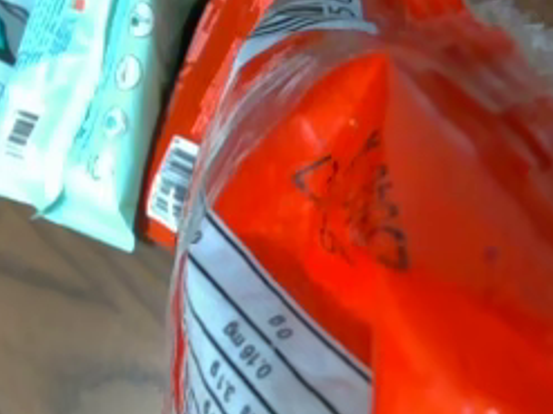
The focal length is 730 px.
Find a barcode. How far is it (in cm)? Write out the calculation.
Pixel: (164, 193)
Edges: (160, 223), (184, 139)
Size in the image = √((184 − 160)² + (223 − 139)²) = 87 px
Real size ≈ 3.2 cm
Distance = focal length × real size ÷ size in the image = 730 × 3.2 ÷ 87 = 26.9 cm
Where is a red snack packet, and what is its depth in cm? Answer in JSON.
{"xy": [204, 77], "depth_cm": 27.0}
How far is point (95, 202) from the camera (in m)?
0.28
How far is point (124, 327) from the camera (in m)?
0.29
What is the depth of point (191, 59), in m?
0.27
